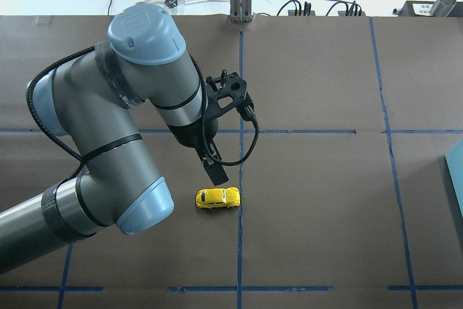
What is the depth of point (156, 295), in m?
0.75
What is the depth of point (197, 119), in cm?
48.1
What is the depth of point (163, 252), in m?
0.79
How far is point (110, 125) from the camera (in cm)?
38.8
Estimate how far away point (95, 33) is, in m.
1.01
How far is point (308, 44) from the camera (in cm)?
100.5
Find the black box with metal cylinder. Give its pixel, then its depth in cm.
(422, 8), 110.2 cm
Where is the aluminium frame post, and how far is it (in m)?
(240, 11), 0.992 m
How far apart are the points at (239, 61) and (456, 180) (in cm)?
66.4
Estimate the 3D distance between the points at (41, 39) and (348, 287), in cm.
110.3
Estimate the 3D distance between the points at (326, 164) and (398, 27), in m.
0.53
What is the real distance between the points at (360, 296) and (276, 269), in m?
0.20
